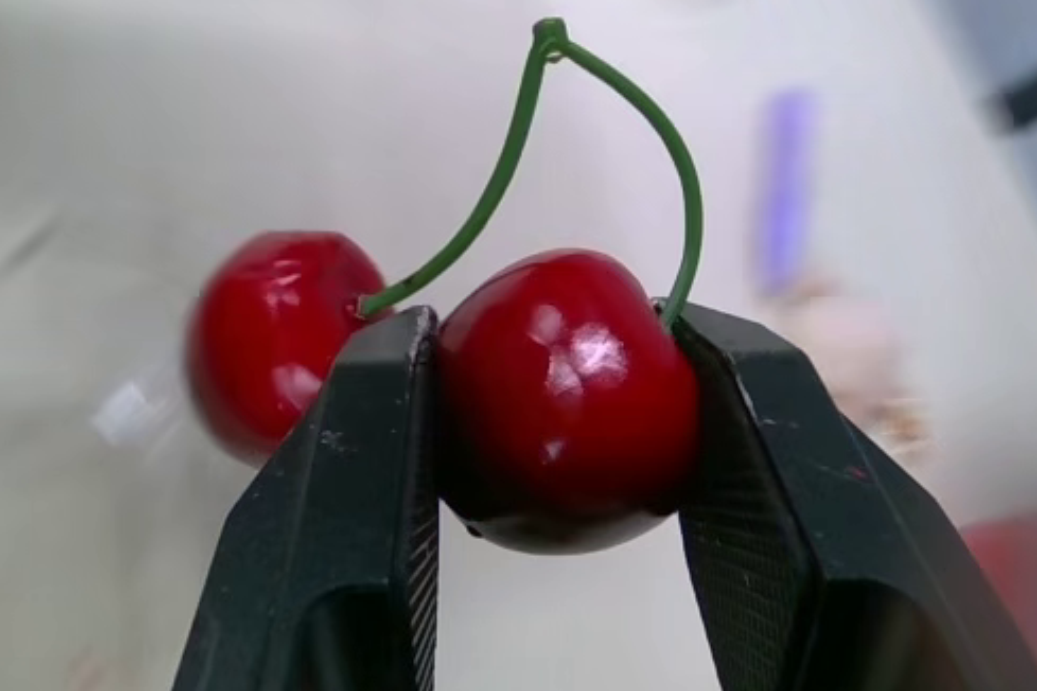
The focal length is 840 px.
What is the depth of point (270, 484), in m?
0.07
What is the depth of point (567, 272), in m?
0.08
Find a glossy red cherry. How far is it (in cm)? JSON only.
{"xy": [567, 448], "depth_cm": 7.5}
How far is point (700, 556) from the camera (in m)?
0.08
